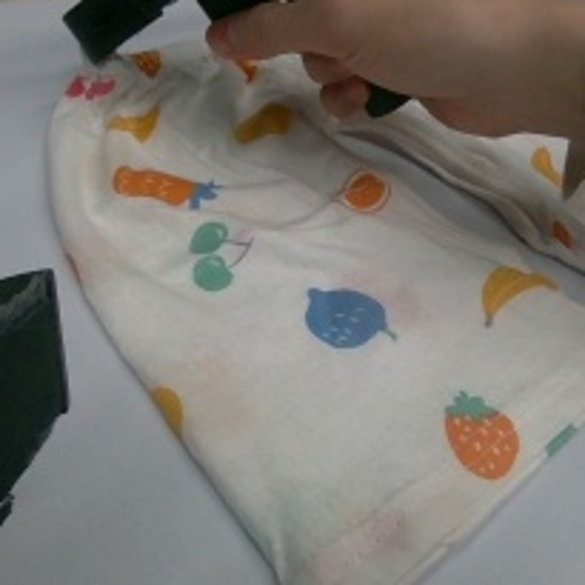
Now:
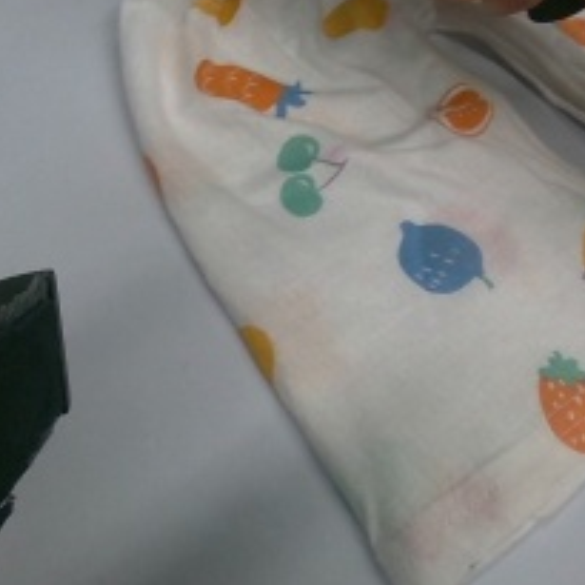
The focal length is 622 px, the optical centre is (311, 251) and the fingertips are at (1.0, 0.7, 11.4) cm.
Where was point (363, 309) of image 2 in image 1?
[271, 367]
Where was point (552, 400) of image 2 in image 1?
[458, 434]
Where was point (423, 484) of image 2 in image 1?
[330, 519]
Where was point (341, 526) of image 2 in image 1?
[248, 565]
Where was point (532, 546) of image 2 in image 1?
[446, 573]
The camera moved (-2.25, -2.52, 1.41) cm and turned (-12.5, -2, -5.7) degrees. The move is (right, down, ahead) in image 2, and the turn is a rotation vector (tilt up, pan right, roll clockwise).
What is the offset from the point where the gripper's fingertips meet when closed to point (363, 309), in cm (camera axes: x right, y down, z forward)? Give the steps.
Match in image 1: (271, 367)
Lens distortion: small
With the camera's turn undone = (271, 367) rotated by (12.5, 2, 5.7) degrees = (289, 227)
Disparity in y = 227 - 309 = -82 px
Pixels from centre = 227 - 251 = -24 px
Depth = (focal length * move down - pixels from centre * move ahead) / disparity = (622 * (-2.52) - (-24) * 1.41) / (-82) = (-1567.44 - (-33.84)) / (-82) = -1533.6 / (-82) = 18.7 cm
Right of the camera = (x - centre x) * depth / focal length = (363 - 311) * 18.7 / 622 = 1.6 cm
Down from the camera = (y - centre y) * depth / focal length = (309 - 251) * 18.7 / 622 = 1.7 cm
From the fingertips = (right, down, depth) - fingertips = (1.6, 1.7, 18.7) - (1.0, 0.7, 11.4) = (0.6, 1.0, 7.3) cm
Is that point where the fingertips would close? no
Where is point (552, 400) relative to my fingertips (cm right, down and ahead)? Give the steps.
Match in image 1: (458, 434)
Lens distortion: small
With the camera's turn undone = (458, 434) rotated by (12.5, 2, 5.7) degrees = (463, 309)
Disparity in y = 309 - 400 = -91 px
Pixels from centre = 309 - 251 = 58 px
Depth = (focal length * move down - pixels from centre * move ahead) / disparity = (622 * (-2.52) - 58 * 1.41) / (-91) = (-1567.44 - 81.78) / (-91) = -1649.22 / (-91) = 18.1 cm
Right of the camera = (x - centre x) * depth / focal length = (552 - 311) * 18.1 / 622 = 7.0 cm
Down from the camera = (y - centre y) * depth / focal length = (400 - 251) * 18.1 / 622 = 4.3 cm
From the fingertips = (right, down, depth) - fingertips = (7.0, 4.3, 18.1) - (1.0, 0.7, 11.4) = (6.0, 3.6, 6.7) cm
Is that point where the fingertips would close? no
